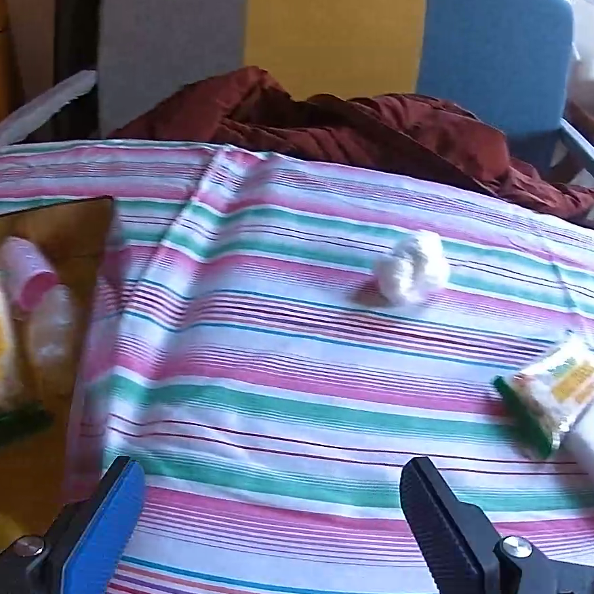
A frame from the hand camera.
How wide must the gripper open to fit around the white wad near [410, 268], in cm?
4.1 cm

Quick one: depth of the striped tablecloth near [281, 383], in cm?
23.6 cm

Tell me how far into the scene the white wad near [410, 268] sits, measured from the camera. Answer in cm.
26.3 cm

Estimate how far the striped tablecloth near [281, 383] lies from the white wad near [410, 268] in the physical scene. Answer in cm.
11.7 cm

